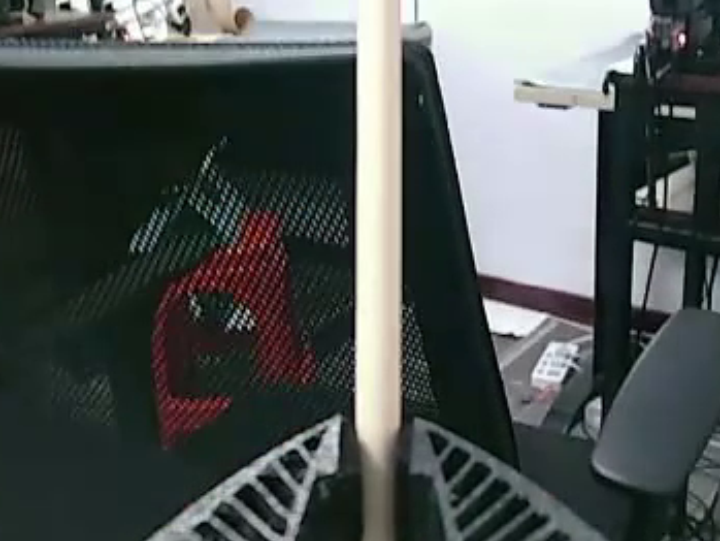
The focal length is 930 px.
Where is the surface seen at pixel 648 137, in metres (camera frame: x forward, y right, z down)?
(1.152, 0.363, -0.167)

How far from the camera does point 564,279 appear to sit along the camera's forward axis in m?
2.283

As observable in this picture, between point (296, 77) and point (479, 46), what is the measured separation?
6.249 feet

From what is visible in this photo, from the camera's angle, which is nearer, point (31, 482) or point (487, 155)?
point (31, 482)

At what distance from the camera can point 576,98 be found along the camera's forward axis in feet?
5.039

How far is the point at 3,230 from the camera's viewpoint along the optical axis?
1.652 feet

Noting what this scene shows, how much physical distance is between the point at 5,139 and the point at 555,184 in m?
1.858

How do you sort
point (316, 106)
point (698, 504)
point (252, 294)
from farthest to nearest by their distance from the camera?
1. point (698, 504)
2. point (252, 294)
3. point (316, 106)

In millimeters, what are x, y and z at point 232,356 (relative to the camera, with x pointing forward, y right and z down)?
(502, -67, 45)

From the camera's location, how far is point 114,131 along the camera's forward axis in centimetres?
41.4

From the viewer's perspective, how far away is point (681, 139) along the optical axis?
116.1 cm

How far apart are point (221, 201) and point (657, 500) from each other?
13.74 inches

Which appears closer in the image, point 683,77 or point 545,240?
point 683,77

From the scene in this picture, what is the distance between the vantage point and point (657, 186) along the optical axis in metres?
1.203

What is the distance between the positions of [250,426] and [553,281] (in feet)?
6.118

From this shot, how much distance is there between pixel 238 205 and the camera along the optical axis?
1.411ft

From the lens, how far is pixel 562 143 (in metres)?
2.139

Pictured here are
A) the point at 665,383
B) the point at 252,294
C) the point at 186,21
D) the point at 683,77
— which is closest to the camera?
the point at 252,294

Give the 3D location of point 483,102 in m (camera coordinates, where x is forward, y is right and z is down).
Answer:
(2.235, 0.298, -0.405)

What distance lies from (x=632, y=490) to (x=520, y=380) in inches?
57.01

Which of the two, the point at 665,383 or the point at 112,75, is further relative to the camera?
the point at 665,383

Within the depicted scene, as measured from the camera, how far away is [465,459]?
4.59 inches

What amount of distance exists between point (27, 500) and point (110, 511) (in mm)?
48
